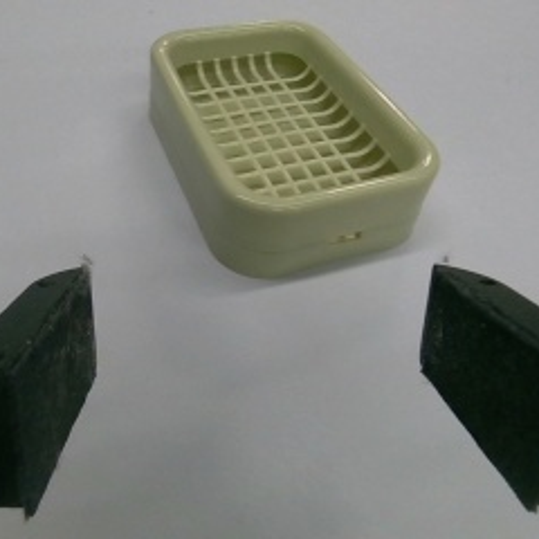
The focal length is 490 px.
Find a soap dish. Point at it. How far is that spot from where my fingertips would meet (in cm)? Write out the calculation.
Where the fingertips would meet: at (250, 302), depth ≈ 11.4 cm
Soap dish: at (295, 147), depth ≈ 19.8 cm
Forward = object depth − fingertip depth = 19.8 − 11.4 = 8.4 cm
Right of the fingertips ≈ 2.5 cm
Down from the fingertips ≈ -5.7 cm
Distance = √(forward² + right² + down²) = √(8.4² + 2.5² + (-5.7)²) = 10.5 cm
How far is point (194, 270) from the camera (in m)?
0.178
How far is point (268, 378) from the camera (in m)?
0.153
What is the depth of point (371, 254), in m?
0.186
